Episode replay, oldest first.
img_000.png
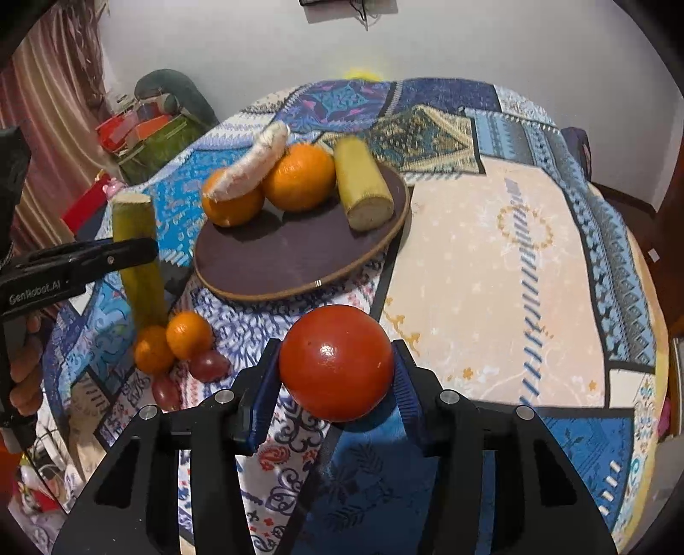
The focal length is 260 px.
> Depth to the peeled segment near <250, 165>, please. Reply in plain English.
In this image, the depth of the peeled segment near <250, 165> is roughly 7.0 in.
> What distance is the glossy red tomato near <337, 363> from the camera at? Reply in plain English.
The glossy red tomato near <337, 363> has a depth from the camera of 3.5 in.
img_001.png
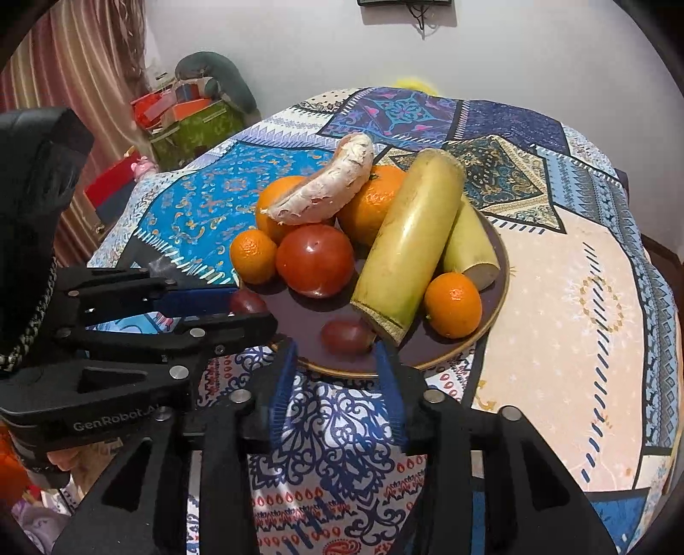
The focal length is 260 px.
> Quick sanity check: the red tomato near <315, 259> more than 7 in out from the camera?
Nope
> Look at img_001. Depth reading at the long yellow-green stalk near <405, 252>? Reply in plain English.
The scene depth at the long yellow-green stalk near <405, 252> is 5.0 in.
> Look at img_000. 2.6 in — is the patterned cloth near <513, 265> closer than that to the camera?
Nope
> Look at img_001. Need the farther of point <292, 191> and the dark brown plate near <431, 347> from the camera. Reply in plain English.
From the camera's viewpoint, the farther of point <292, 191> and the dark brown plate near <431, 347> is point <292, 191>.
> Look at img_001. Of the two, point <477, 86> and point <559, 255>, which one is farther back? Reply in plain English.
In terms of distance to the camera, between point <477, 86> and point <559, 255> the larger belongs to point <477, 86>.
